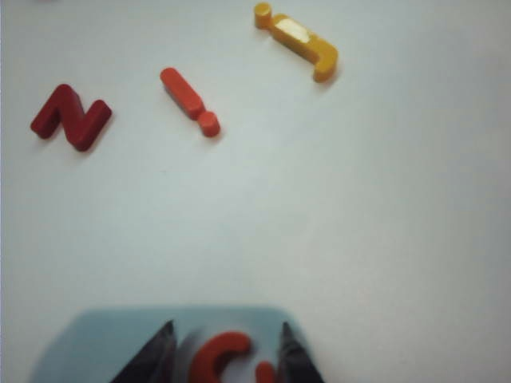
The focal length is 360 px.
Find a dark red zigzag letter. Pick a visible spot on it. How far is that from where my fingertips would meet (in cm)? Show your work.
Where the fingertips would meet: at (226, 337), depth ~ 9.5 cm
Dark red zigzag letter: at (62, 108), depth ~ 13.4 cm
Ahead = object depth - fingertip depth = 13.4 - 9.5 = 3.9 cm
Right of the fingertips ~ -6.4 cm
Down from the fingertips ~ -6.9 cm
Total distance = sqrt(ahead**2 + right**2 + down**2) = sqrt(3.9**2 + (-6.4)**2 + (-6.9)**2) = 10.2 cm
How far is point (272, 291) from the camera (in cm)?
11.2
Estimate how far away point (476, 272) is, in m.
0.110
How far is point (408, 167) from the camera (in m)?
0.123
